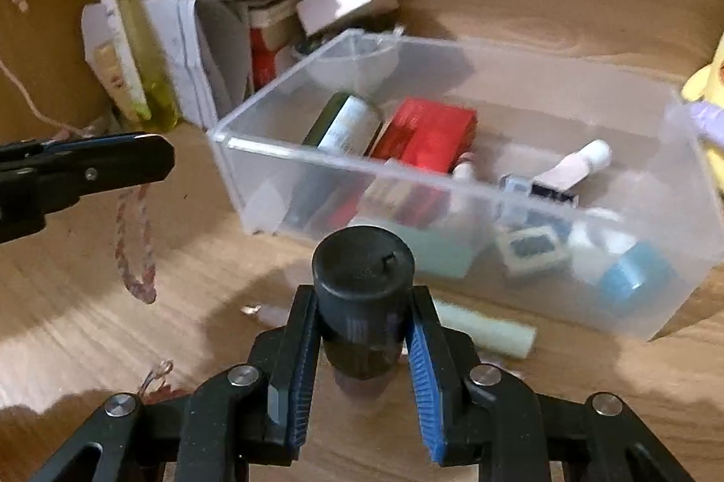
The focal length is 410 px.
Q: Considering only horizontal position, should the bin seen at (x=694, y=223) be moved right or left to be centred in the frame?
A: left
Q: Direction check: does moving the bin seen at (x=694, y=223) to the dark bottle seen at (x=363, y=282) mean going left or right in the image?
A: left
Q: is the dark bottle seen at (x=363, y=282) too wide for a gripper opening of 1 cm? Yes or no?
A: yes
